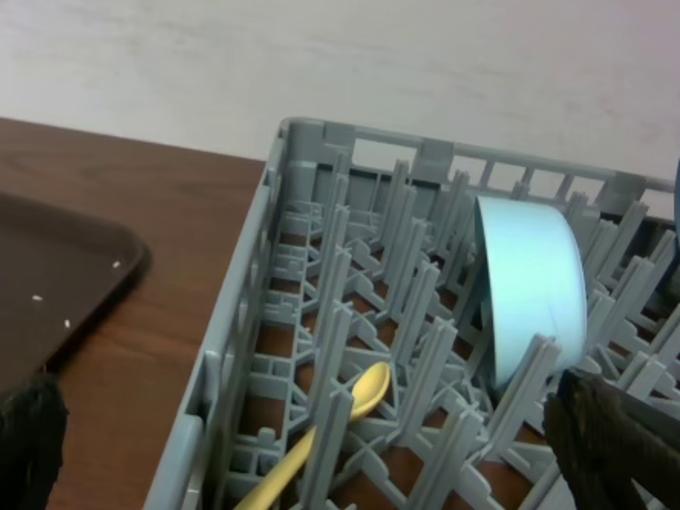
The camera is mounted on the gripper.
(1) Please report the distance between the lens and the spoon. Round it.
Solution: Approximately 27 cm
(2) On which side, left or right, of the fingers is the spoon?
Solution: Right
